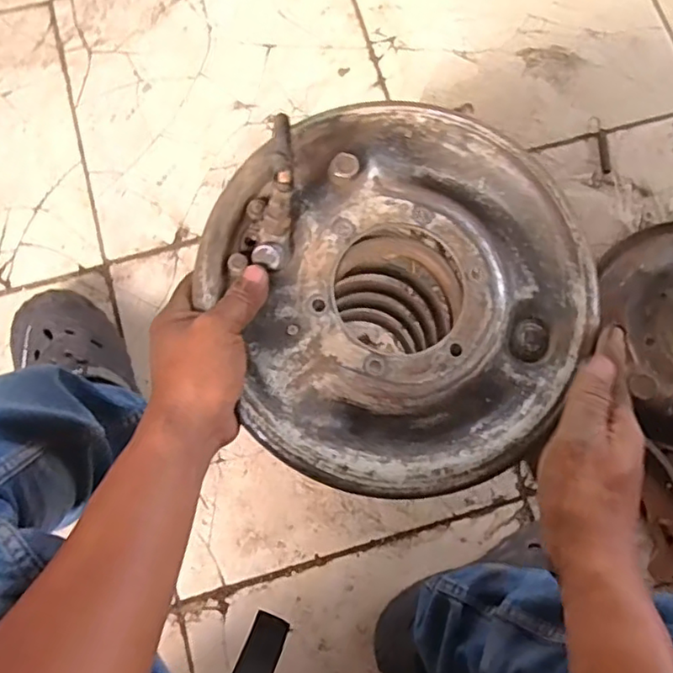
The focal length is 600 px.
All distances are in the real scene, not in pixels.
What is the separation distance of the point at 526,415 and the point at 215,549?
0.416m

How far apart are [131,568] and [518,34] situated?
81.5cm

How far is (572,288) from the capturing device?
42.3cm

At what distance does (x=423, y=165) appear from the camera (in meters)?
0.456

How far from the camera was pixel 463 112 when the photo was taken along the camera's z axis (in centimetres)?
79.3

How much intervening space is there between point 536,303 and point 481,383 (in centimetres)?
7.1

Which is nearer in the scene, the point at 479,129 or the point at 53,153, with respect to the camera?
the point at 479,129

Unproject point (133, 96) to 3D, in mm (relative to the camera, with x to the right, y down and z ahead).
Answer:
(-271, -321, 807)

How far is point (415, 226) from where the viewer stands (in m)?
0.431

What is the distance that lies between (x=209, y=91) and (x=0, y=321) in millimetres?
398

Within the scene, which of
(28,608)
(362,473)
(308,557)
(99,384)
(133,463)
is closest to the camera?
(28,608)

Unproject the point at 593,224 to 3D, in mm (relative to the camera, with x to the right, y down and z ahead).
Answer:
(325, -142, 765)

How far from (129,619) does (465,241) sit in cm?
31.4

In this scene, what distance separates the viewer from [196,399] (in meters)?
0.359

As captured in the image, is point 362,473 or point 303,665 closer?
point 362,473

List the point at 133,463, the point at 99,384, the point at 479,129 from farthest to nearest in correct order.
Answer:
the point at 99,384 → the point at 479,129 → the point at 133,463

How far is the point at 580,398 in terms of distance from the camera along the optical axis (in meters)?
0.359

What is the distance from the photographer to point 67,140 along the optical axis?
2.584 feet

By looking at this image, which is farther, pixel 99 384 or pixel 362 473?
pixel 99 384

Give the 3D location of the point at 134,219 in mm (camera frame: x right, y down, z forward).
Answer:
(-256, -148, 764)

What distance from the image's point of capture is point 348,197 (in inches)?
16.94

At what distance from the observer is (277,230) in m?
0.410

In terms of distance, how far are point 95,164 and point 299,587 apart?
581mm
